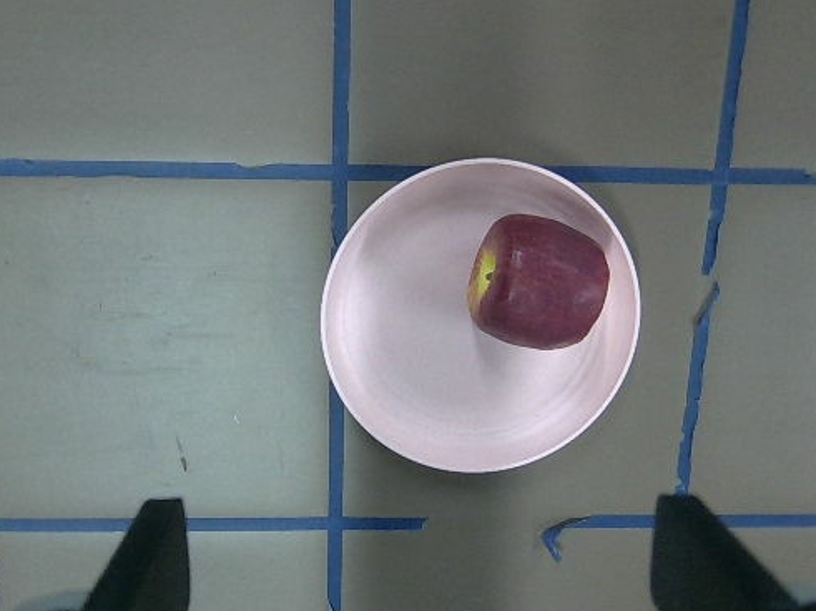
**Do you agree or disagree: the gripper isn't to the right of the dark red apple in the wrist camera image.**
agree

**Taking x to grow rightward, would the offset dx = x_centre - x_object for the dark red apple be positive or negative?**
negative

